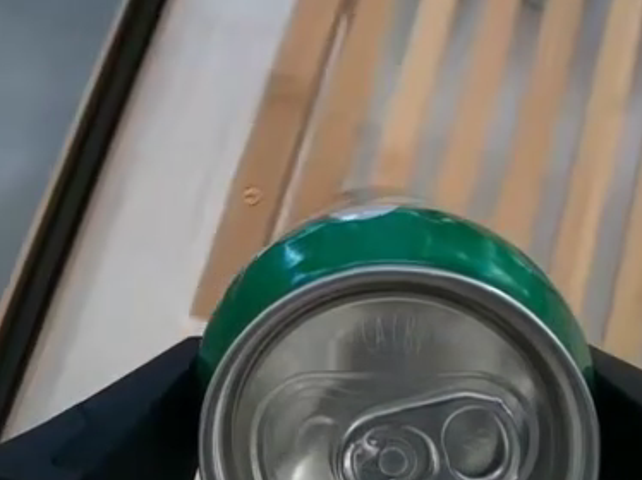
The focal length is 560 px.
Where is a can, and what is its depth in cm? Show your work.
Position in the image: (399, 436)
Endpoints: (210, 387), (587, 387)
Span in pixels = 587 - 210 = 377 px
Real span ≈ 5.4 cm
Depth = focal length × real span / span in pixels = 560 × 5.4 / 377 = 8.0 cm
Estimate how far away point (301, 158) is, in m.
0.245
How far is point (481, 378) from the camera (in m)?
0.080
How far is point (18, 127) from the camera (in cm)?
136.1
